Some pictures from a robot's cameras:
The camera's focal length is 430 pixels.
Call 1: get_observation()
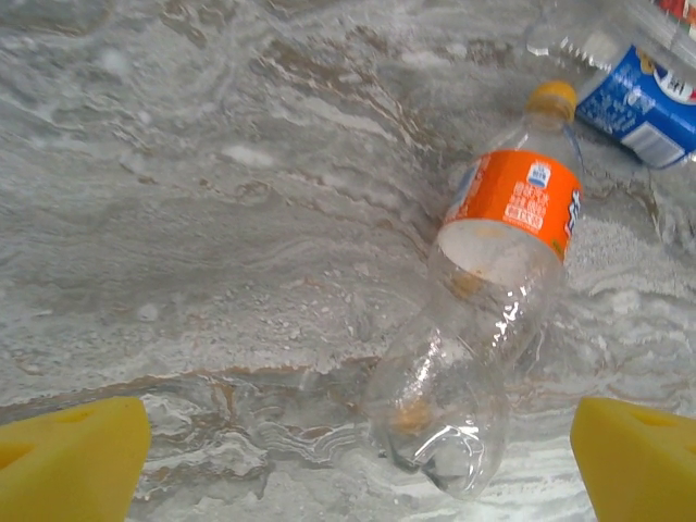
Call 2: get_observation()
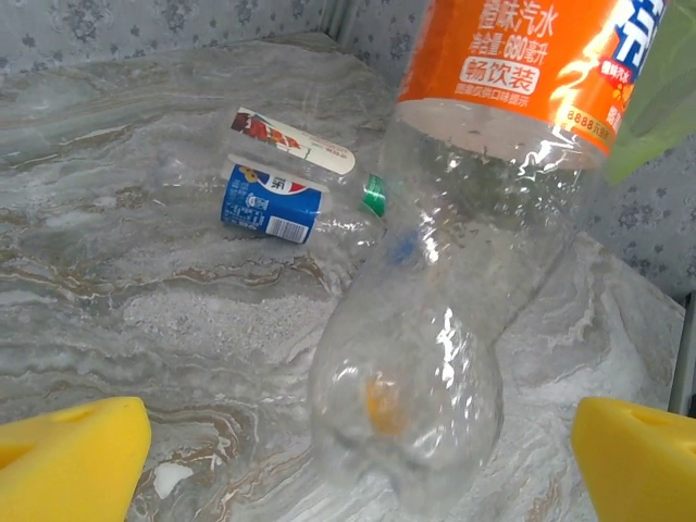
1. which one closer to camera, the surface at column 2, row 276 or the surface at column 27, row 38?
the surface at column 2, row 276
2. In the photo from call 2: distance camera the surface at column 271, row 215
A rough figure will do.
approximately 356 millimetres
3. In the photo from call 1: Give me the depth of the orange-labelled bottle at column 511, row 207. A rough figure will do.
approximately 217 millimetres
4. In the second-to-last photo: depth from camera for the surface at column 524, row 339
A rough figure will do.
approximately 218 millimetres
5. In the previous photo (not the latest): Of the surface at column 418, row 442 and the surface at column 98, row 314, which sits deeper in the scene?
the surface at column 98, row 314
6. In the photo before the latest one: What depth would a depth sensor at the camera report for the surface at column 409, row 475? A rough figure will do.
approximately 236 millimetres
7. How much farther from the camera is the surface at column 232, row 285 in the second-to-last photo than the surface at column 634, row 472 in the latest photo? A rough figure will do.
177 millimetres
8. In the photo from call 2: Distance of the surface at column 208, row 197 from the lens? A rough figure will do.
approximately 407 millimetres
